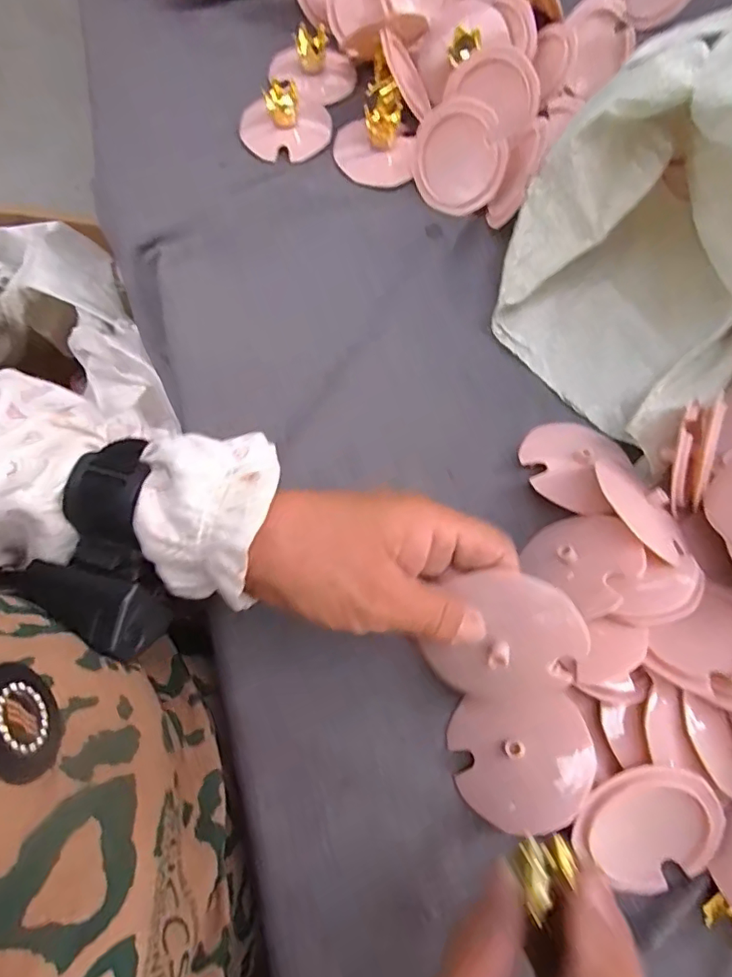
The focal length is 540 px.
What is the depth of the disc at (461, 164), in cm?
43.1
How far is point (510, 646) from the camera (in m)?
0.241
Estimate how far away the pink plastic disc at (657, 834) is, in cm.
28.5
